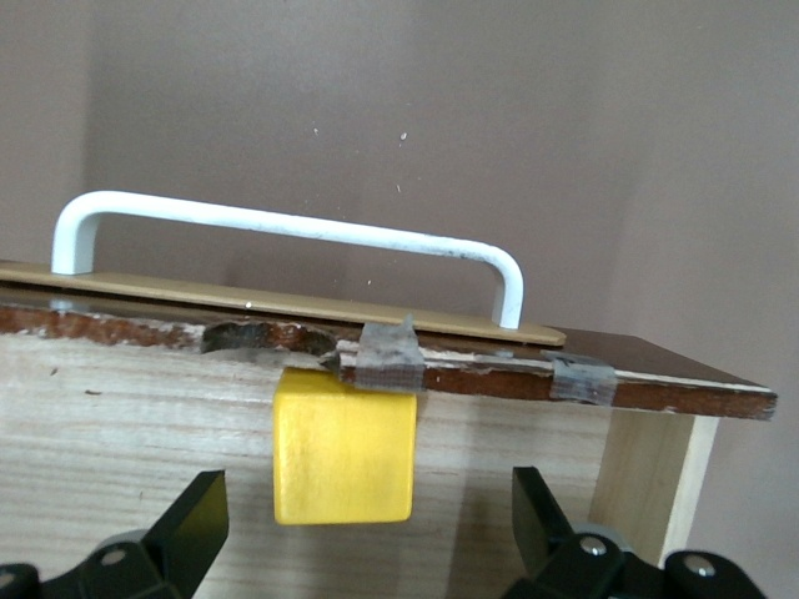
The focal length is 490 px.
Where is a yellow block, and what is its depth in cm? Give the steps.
Location: (345, 439)
Opposite edges: (274, 446), (413, 446)
Size in pixels = 413 - 274 = 139 px
Physical size ≈ 4.7 cm
Distance from the camera = focal length · physical size / size in pixels = 490 · 4.7 / 139 = 16.6 cm
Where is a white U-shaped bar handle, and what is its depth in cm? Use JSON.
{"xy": [76, 227], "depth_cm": 16.2}
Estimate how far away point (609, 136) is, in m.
0.318
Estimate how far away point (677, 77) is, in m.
0.314
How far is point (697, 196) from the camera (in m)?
0.333
